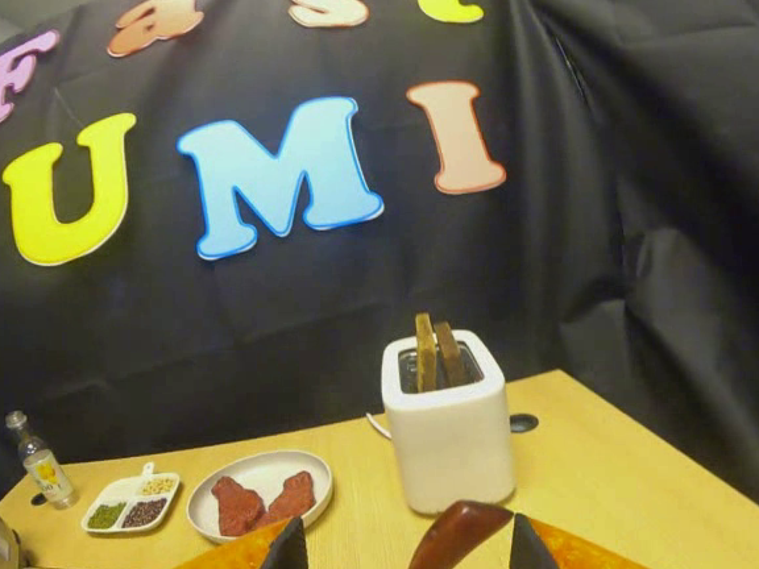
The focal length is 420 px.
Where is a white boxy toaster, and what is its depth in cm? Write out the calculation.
Position in the image: (448, 423)
Edge pixels: (390, 430), (507, 411)
Size in the image = √((507 - 390)² + (430 - 411)²) = 119 px
True size ≈ 11.5 cm
Depth = focal length × true size / size in the image = 420 × 11.5 / 119 = 40.6 cm
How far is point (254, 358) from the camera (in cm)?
82.0
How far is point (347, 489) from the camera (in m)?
0.524
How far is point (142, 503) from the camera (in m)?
0.509
